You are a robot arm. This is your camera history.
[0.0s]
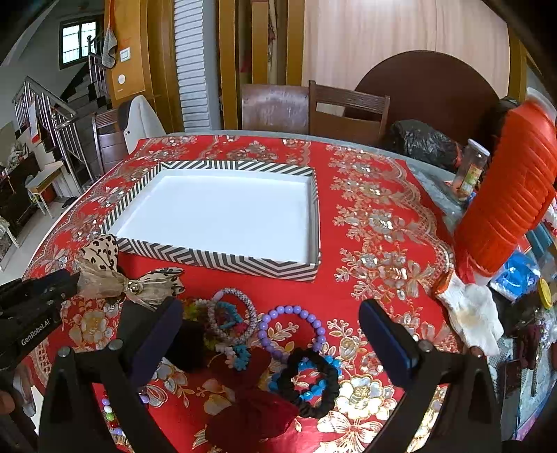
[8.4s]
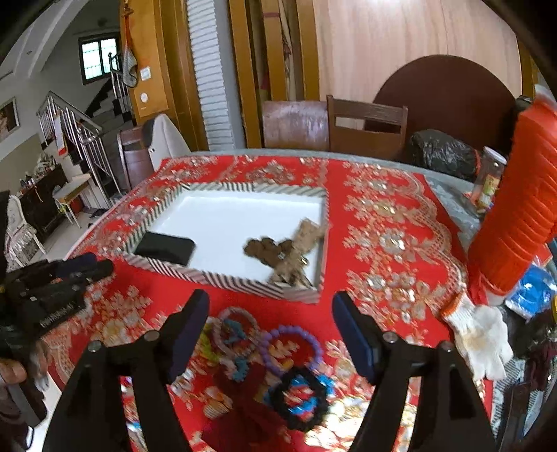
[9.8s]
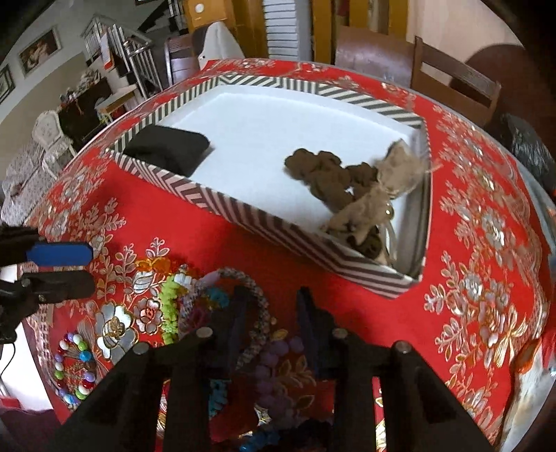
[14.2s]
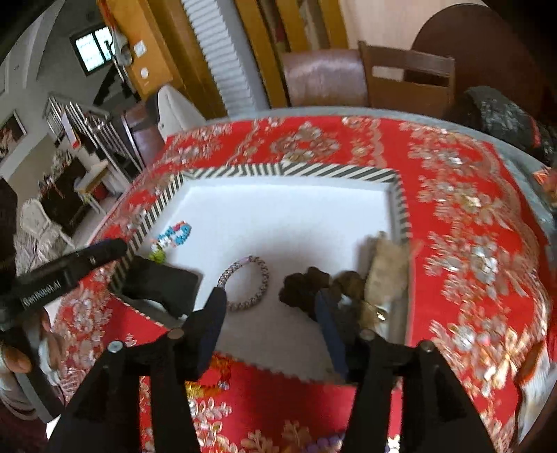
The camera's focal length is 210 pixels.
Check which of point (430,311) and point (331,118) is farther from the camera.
point (331,118)

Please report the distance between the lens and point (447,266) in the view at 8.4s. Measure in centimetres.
26.2 cm

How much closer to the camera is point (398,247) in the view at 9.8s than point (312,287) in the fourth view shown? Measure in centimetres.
4.1 cm

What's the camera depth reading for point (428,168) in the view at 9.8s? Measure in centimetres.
12.7 cm

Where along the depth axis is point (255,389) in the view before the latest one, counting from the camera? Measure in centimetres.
10.0 cm

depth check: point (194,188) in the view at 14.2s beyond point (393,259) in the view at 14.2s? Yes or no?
yes

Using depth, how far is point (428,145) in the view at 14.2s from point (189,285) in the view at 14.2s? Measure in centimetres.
44.3 cm

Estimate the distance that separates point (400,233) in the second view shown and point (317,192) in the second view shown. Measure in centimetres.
17.8 cm

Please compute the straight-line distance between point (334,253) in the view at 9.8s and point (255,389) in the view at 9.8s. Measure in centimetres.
9.1 cm

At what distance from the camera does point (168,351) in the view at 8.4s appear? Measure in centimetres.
6.8 cm

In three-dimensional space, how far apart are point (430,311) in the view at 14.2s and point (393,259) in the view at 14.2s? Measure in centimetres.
7.4 cm

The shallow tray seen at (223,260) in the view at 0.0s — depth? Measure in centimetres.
24.1 cm

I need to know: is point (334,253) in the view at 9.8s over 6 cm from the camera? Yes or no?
yes

